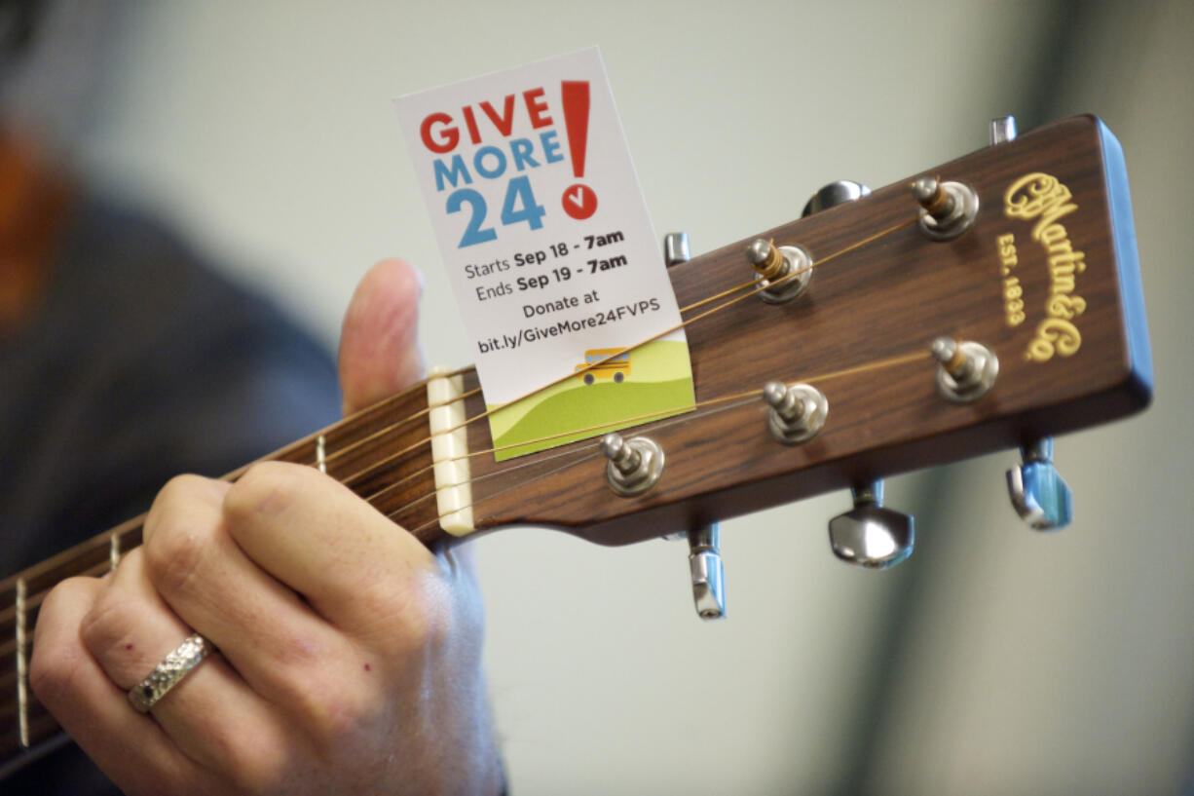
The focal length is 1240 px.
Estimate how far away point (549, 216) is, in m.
0.298
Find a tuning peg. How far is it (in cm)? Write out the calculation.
Position in the image: (707, 571)
Endpoints: (703, 525), (712, 618)
Span in pixels = √((712 − 703)² + (618 − 525)²) = 93 px
Physical span ≈ 2.2 cm
Distance = focal length × physical span ÷ span in pixels = 1240 × 2.2 ÷ 93 = 29.3 cm
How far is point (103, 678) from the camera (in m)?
0.352
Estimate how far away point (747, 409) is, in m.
0.295
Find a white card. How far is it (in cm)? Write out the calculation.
Position in the image: (545, 235)
Endpoints: (489, 77), (621, 414)
Span in pixels = √((621 − 489)² + (414 − 77)²) = 362 px
Physical span ≈ 8.7 cm
Distance = focal length × physical span ÷ span in pixels = 1240 × 8.7 ÷ 362 = 29.8 cm
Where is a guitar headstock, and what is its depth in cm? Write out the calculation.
Position in the image: (881, 346)
Endpoints: (480, 527), (1130, 231)
Span in pixels = √((1130 − 480)² + (527 − 231)²) = 714 px
Physical span ≈ 16.1 cm
Distance = focal length × physical span ÷ span in pixels = 1240 × 16.1 ÷ 714 = 28.0 cm
